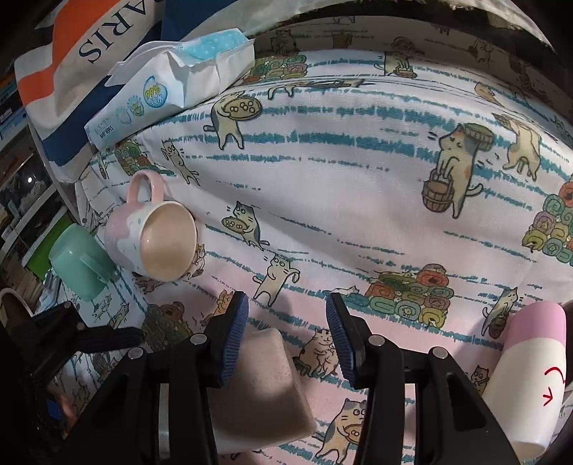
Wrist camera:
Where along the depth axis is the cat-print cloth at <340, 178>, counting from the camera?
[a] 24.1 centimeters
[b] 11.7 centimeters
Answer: b
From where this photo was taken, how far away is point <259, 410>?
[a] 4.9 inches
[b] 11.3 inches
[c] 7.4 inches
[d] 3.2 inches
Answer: d
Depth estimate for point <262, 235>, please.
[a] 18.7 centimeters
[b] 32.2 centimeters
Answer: a
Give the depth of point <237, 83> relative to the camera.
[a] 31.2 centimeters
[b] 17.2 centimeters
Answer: b
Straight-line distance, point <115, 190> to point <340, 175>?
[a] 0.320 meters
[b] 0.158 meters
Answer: a
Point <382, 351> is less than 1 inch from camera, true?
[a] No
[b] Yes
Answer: a
